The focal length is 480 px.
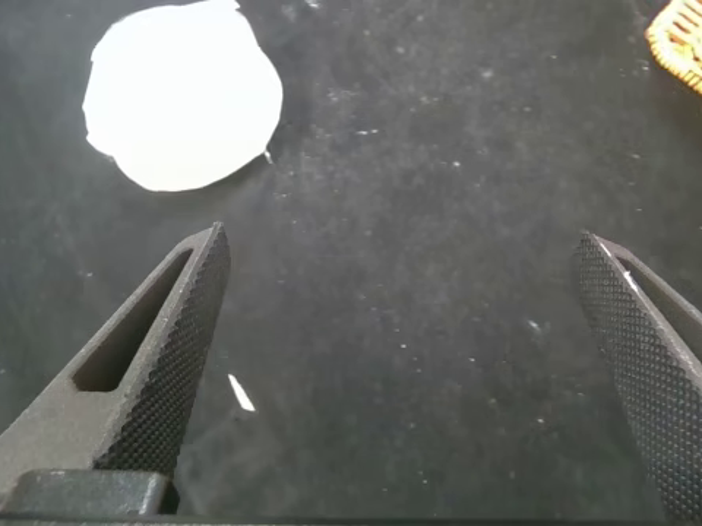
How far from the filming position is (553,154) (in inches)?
9.29

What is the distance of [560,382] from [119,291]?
0.221 meters

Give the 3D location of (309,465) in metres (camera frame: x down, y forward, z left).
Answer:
(0.090, 0.209, 0.018)

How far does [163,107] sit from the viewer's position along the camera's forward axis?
283 millimetres

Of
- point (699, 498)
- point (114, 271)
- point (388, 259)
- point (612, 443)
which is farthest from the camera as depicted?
point (114, 271)

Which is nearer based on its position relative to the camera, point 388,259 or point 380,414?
point 380,414

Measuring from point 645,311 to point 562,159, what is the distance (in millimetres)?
165

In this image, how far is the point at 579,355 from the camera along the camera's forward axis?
0.203 m

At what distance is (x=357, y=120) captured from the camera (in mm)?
263

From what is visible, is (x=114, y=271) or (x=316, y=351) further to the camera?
(x=114, y=271)

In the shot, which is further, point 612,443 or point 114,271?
point 114,271

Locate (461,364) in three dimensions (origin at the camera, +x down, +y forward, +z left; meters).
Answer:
(0.046, 0.212, -0.050)

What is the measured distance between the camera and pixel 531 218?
227mm

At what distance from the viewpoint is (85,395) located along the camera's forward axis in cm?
7.8

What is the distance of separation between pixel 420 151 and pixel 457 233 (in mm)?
50

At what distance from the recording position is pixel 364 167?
0.828ft

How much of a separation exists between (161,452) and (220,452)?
14.4 cm

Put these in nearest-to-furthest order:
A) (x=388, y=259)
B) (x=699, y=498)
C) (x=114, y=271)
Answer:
1. (x=699, y=498)
2. (x=388, y=259)
3. (x=114, y=271)

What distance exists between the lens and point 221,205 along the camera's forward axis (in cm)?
25.9

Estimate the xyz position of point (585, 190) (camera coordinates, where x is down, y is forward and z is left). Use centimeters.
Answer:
(-3.5, 22.7, -11.4)

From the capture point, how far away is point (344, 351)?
22.3 cm

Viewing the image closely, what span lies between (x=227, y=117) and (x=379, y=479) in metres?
0.208

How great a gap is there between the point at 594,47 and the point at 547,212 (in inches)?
4.04
